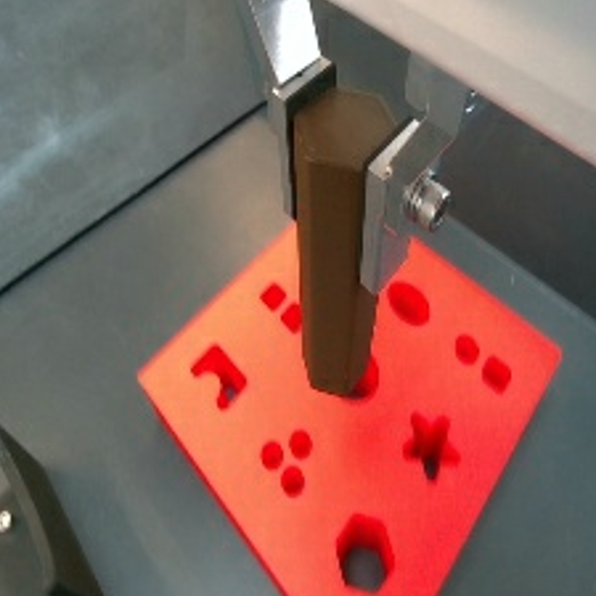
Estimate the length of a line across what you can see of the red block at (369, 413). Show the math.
Real size ~ 22.7 cm
Opposite edges: (247, 536), (489, 294)
Apparent size = sqrt((489 - 247)**2 + (536 - 294)**2) = 342 px
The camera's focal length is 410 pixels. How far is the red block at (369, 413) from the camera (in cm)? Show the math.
Depth = focal length * real size / apparent size = 410 * 22.7 / 342 = 27.2 cm
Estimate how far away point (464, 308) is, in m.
0.33
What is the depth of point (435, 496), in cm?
26.0
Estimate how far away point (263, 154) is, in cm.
51.0
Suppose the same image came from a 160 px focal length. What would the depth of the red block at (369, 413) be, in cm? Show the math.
Depth = focal length * real size / apparent size = 160 * 22.7 / 342 = 10.6 cm
